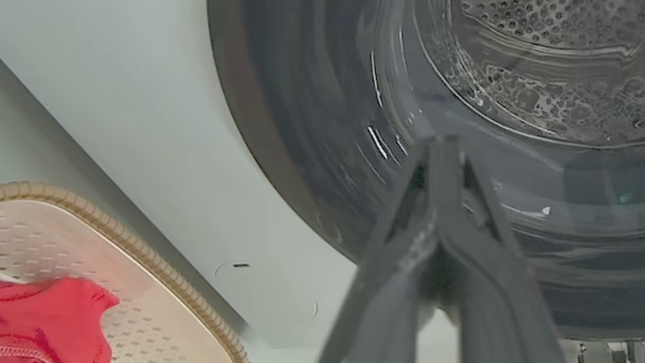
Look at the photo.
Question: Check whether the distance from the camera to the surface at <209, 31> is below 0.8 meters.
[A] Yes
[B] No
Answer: A

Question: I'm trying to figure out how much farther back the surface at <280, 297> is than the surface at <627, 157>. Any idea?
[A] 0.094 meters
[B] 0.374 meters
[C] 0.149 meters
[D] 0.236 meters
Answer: D

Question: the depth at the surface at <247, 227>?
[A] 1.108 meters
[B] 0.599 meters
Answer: B

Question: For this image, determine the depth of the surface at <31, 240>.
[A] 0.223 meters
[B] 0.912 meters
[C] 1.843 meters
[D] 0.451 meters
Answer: D

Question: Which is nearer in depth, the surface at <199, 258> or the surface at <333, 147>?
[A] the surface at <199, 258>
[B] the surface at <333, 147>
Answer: B

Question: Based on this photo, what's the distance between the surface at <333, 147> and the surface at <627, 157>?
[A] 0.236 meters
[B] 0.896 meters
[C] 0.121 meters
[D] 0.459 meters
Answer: A

